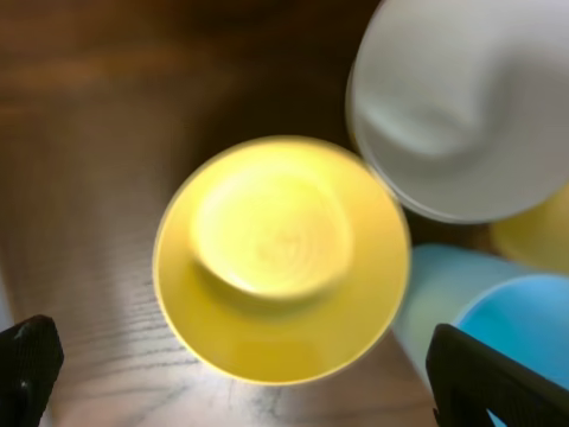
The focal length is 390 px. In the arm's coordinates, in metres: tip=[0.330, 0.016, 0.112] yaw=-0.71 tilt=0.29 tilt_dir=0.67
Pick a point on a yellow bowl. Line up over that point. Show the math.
Yellow bowl: pixel (280, 256)
Where the gripper would land: (226, 244)
Error right in the picture ≈ 0.030 m
Error up in the picture ≈ -0.007 m
Picture right, in the arm's axes = (cos(yaw), sin(yaw)) = (cos(-0.71), sin(-0.71)) = (0.758, -0.652)
Picture up, in the arm's axes = (-sin(yaw), cos(yaw)) = (0.652, 0.758)
Move = error right * picture right + error up * picture up = 0.030 * (0.758, -0.652) + (-0.007) * (0.652, 0.758) = (0.018, -0.025) m
Goal = tip + move = (0.330, 0.016) + (0.018, -0.025) = (0.348, -0.009) m
Length of the move = sqrt(0.018^2 + (-0.025)^2) = 0.031 m
Lined up before the move (within 0.02 m)? 0.031 >= 0.02, so no
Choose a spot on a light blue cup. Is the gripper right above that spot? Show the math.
Light blue cup: pixel (532, 338)
Where the gripper would land: (226, 244)
Error right in the picture ≈ 0.160 m
Error up in the picture ≈ -0.044 m
Picture right, in the arm's axes = (cos(yaw), sin(yaw)) = (cos(-0.71), sin(-0.71)) = (0.758, -0.652)
Picture up, in the arm's axes = (-sin(yaw), cos(yaw)) = (0.652, 0.758)
Move = error right * picture right + error up * picture up = 0.160 * (0.758, -0.652) + (-0.044) * (0.652, 0.758) = (0.093, -0.138) m
Goal = tip + move = (0.330, 0.016) + (0.093, -0.138) = (0.423, -0.122) m
Length of the move = sqrt(0.093^2 + (-0.138)^2) = 0.166 m
Lined up (within 0.02 m)? 0.166 >= 0.02, so no
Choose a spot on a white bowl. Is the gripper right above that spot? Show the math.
White bowl: pixel (479, 101)
Where the gripper would land: (226, 244)
Error right in the picture ≈ 0.139 m
Error up in the picture ≈ 0.080 m
Picture right, in the arm's axes = (cos(yaw), sin(yaw)) = (cos(-0.71), sin(-0.71)) = (0.758, -0.652)
Picture up, in the arm's axes = (-sin(yaw), cos(yaw)) = (0.652, 0.758)
Move = error right * picture right + error up * picture up = 0.139 * (0.758, -0.652) + 0.080 * (0.652, 0.758) = (0.158, -0.030) m
Goal = tip + move = (0.330, 0.016) + (0.158, -0.030) = (0.488, -0.014) m
Length of the move = sqrt(0.158^2 + (-0.030)^2) = 0.161 m
Lined up (within 0.02 m)? 0.161 >= 0.02, so no
